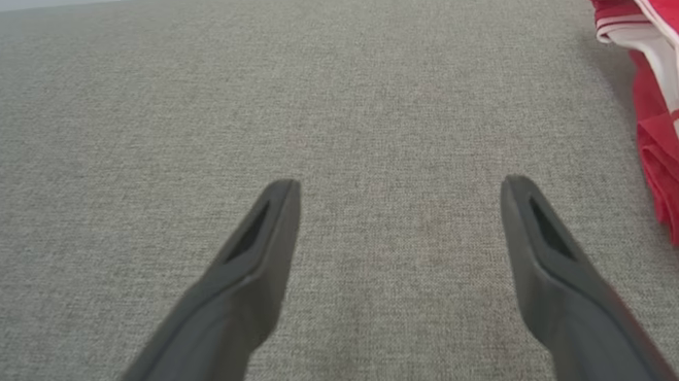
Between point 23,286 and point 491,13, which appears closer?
point 23,286

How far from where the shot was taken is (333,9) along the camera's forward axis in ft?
1.128

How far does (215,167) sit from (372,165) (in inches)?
2.69

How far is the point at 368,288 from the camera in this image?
0.173m

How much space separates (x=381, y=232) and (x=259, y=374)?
2.50 inches

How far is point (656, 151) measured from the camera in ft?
0.580

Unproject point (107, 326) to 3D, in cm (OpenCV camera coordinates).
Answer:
(-7.7, 4.6, 18.3)

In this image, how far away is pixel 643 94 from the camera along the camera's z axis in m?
0.212

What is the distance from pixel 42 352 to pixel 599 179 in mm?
207

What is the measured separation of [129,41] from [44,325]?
20.9 centimetres

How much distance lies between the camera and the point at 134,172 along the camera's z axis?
0.236 metres

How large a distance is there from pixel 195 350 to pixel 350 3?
31.7 centimetres

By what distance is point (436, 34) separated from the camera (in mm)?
294

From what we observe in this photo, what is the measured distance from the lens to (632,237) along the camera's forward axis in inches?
6.54

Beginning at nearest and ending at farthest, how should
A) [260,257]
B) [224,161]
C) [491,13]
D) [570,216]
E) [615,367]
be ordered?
[615,367], [260,257], [570,216], [224,161], [491,13]

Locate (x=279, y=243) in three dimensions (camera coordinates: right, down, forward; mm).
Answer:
(-11, 10, 97)

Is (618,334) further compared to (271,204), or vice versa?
(271,204)

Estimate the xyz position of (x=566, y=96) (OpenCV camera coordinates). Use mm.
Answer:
(108, -45, 228)

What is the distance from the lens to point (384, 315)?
6.52 inches

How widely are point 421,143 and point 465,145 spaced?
19mm

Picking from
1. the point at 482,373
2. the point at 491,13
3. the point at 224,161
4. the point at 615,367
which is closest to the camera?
the point at 615,367

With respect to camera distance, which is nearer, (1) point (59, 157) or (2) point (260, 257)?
(2) point (260, 257)

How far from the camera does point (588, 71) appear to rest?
243 millimetres
